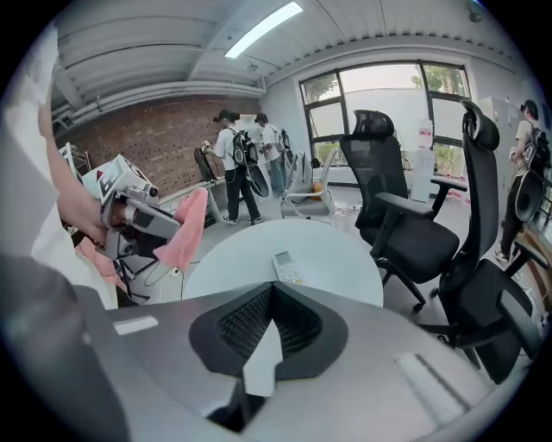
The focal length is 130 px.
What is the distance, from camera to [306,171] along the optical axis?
104.1cm

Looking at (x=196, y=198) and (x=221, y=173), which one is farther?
(x=221, y=173)

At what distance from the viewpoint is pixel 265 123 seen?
7.218 feet

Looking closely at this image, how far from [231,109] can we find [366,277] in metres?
3.546

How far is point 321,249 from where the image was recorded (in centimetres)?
33.9

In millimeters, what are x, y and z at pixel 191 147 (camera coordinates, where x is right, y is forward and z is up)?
(-1545, 1987, 1323)

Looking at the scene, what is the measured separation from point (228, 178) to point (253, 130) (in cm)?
185.2

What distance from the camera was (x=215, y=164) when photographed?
2.350m

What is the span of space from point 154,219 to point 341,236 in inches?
16.58

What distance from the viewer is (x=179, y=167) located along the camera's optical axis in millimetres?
1930

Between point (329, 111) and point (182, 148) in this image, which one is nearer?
point (182, 148)

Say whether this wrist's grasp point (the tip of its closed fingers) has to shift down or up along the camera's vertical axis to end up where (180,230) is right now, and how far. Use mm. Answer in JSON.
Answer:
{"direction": "up", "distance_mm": 38}

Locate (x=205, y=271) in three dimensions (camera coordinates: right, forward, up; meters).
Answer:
(-0.206, 0.348, -0.158)

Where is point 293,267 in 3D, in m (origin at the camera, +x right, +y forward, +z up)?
(0.044, 0.293, -0.113)

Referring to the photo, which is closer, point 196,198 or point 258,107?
point 196,198

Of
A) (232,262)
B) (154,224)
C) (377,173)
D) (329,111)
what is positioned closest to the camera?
(154,224)

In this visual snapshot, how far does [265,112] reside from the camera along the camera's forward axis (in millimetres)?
3014

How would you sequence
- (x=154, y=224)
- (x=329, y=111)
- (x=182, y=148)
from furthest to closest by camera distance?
1. (x=329, y=111)
2. (x=182, y=148)
3. (x=154, y=224)

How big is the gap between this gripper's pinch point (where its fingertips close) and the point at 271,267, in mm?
234

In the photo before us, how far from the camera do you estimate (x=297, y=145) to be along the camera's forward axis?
306.9 cm

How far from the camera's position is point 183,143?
1.871 meters

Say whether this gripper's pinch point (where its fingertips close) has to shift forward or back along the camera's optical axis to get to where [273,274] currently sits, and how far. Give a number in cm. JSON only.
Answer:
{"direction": "forward", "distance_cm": 19.8}

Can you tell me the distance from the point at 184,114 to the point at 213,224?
2.161 meters

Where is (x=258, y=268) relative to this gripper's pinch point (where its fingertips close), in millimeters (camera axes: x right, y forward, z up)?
(-37, 225, -80)

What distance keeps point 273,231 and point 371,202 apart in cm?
62.3

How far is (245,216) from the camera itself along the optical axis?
229.8 cm

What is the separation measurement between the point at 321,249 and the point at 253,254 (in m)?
0.200
